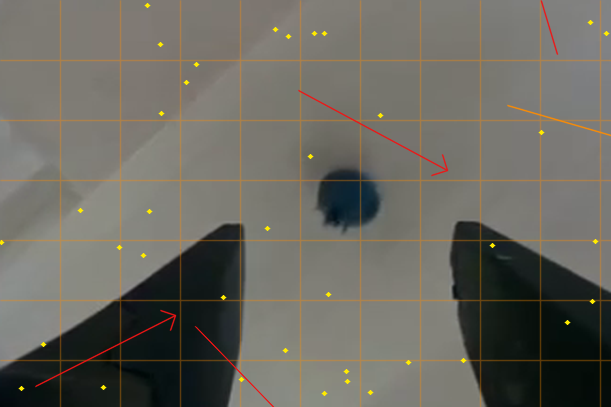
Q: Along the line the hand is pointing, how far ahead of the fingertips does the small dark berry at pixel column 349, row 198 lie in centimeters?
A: 3.6 centimeters
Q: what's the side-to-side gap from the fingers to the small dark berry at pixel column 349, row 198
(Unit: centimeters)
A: 0.7 centimeters right
